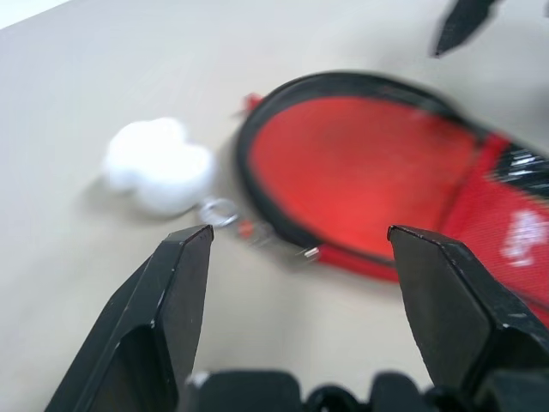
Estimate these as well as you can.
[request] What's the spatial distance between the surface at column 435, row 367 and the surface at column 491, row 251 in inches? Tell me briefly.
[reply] Estimated: 6 inches.
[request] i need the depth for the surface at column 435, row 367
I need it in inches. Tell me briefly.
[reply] It's roughly 3 inches from the lens.
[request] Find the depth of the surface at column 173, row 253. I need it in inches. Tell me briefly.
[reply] 3 inches, roughly.
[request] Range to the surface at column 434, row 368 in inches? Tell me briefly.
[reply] It's roughly 3 inches from the lens.
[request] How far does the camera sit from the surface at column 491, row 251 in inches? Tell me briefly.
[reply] I'd say 8 inches.
